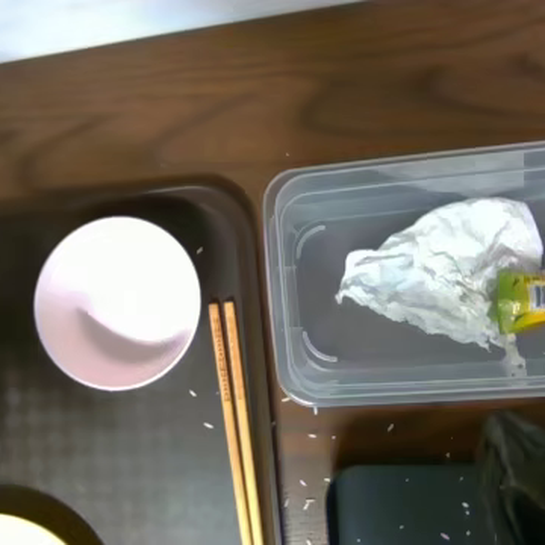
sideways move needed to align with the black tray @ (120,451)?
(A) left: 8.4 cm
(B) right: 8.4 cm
A
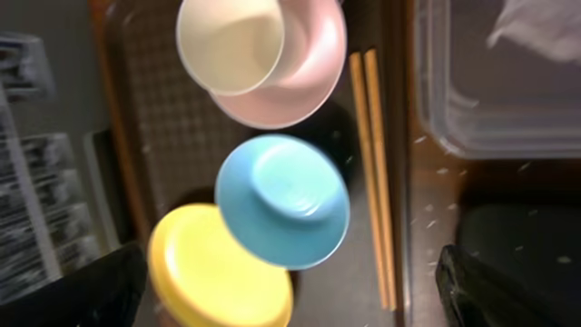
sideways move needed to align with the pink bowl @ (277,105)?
left: 1.0 cm
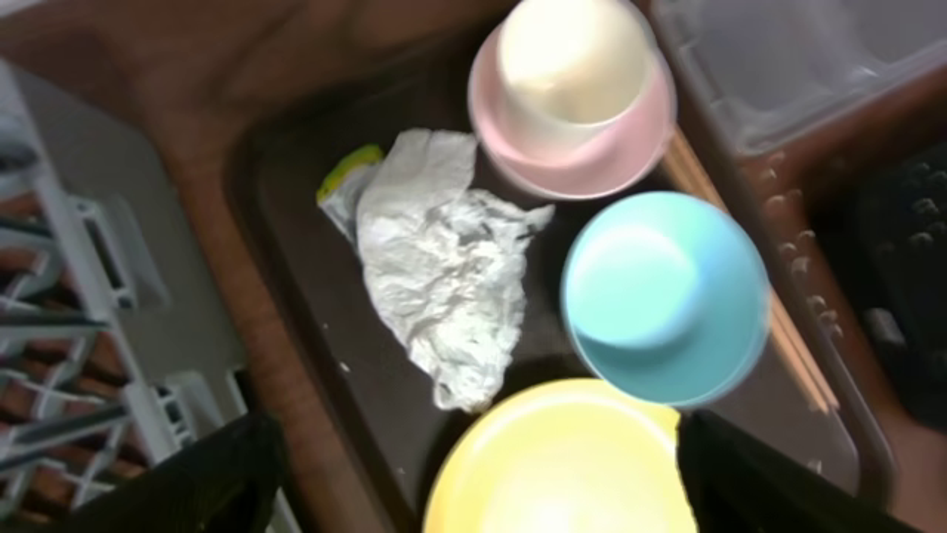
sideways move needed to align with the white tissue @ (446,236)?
left: 1.8 cm
